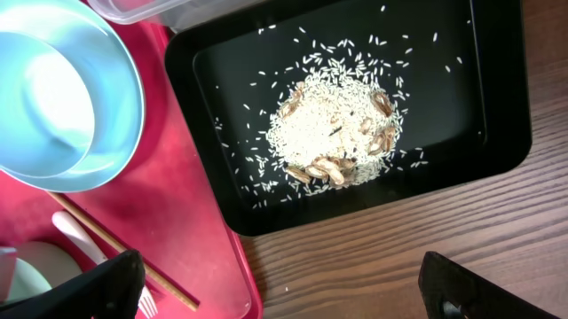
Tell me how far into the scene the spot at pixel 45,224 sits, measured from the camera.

Estimated at 0.320 metres.

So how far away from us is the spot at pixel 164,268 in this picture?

It's roughly 0.327 metres from the lens.

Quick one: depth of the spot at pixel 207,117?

It's 0.275 metres away.

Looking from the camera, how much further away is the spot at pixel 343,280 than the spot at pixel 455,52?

About 0.073 metres.

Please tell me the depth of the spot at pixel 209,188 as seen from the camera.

Estimated at 0.299 metres.

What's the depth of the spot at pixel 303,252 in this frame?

Depth: 0.317 metres.

